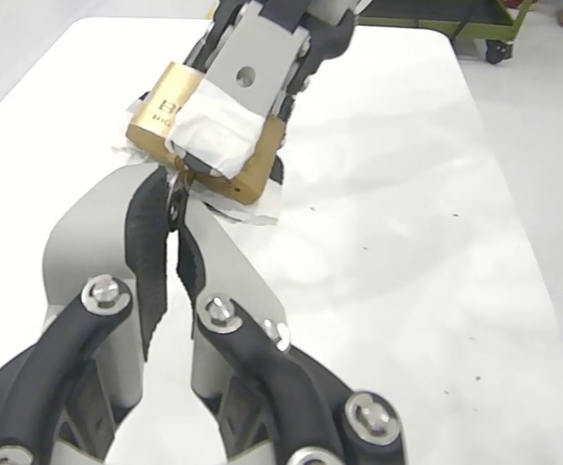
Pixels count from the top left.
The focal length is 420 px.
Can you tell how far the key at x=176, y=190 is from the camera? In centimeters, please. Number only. 12.0
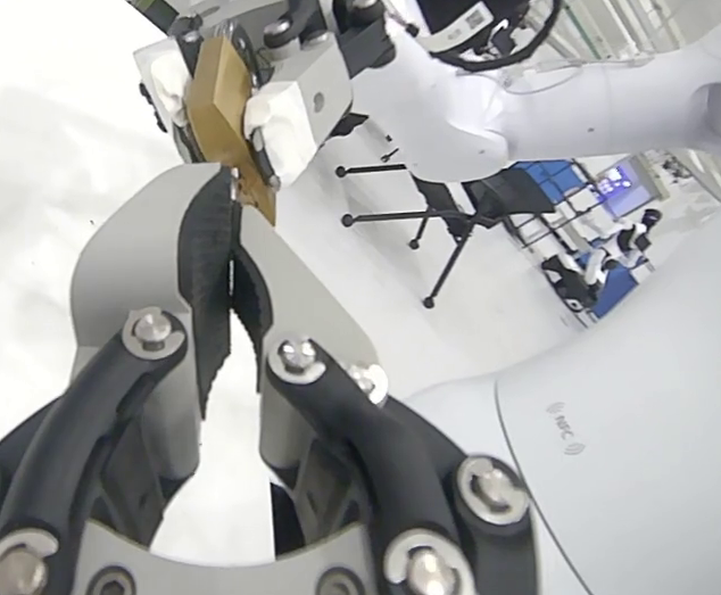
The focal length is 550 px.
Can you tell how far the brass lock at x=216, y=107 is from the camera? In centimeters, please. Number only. 11.9
